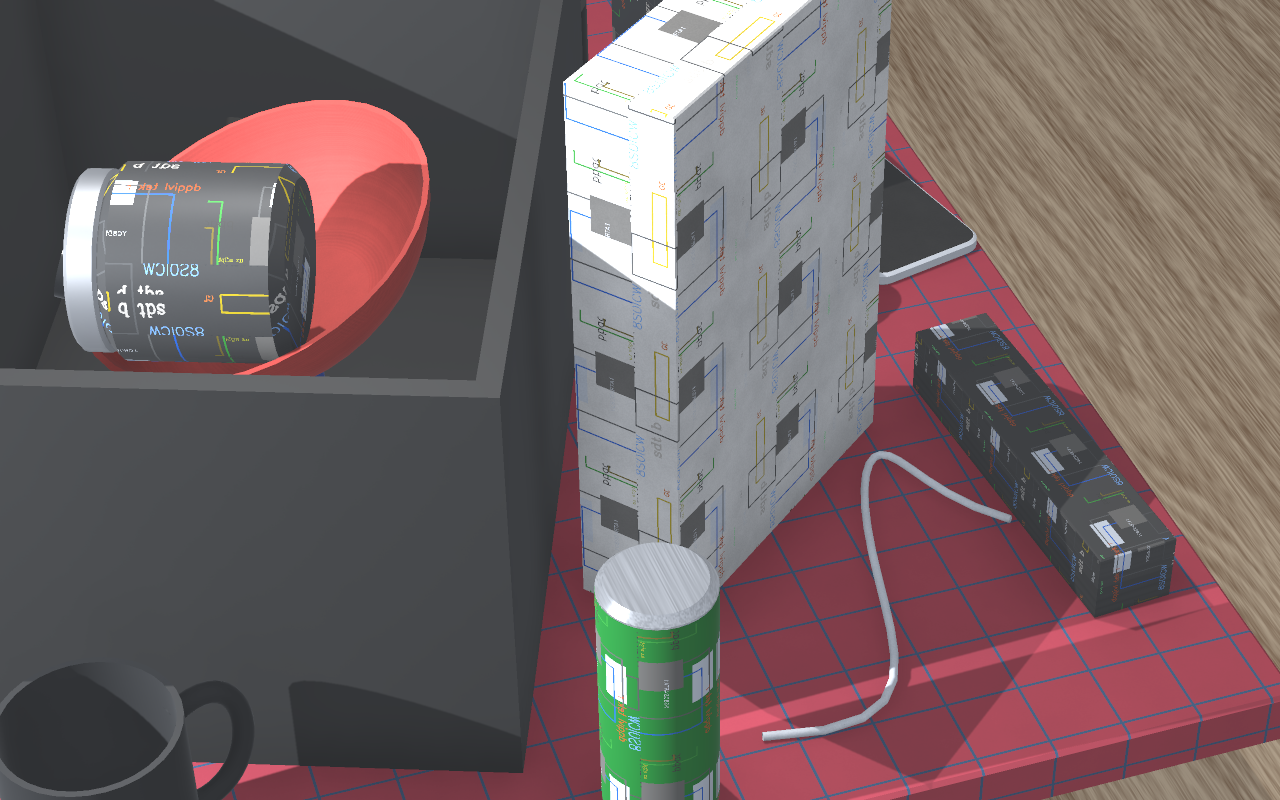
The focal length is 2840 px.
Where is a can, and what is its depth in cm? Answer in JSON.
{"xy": [658, 674], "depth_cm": 119.6}
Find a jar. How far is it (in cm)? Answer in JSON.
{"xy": [190, 261], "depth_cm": 122.6}
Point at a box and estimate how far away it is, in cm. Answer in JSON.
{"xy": [723, 266], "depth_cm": 126.8}
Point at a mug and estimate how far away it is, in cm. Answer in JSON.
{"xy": [113, 735], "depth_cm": 123.8}
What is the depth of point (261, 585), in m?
1.230
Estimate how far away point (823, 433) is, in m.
1.432
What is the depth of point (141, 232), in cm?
122.8
